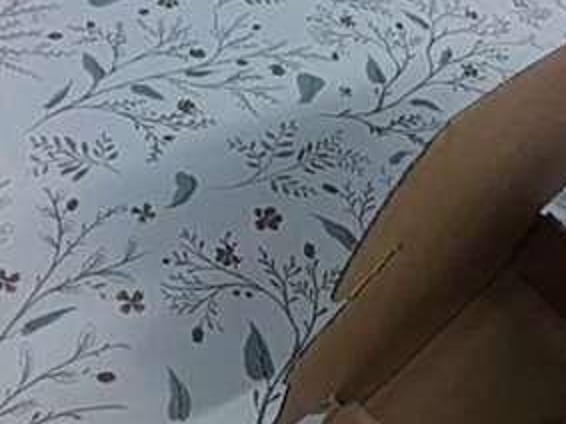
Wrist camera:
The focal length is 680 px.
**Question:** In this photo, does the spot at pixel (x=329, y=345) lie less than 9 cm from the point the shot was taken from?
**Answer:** No.

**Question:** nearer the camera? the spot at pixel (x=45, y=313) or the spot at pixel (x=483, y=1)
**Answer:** The spot at pixel (x=45, y=313).

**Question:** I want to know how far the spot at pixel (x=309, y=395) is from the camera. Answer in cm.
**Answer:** 24.1 cm.

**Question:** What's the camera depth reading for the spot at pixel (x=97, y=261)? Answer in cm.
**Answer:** 33.5 cm.

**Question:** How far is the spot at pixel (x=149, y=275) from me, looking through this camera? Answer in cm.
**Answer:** 33.8 cm.

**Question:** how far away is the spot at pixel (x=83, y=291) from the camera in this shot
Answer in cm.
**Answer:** 32.2 cm.

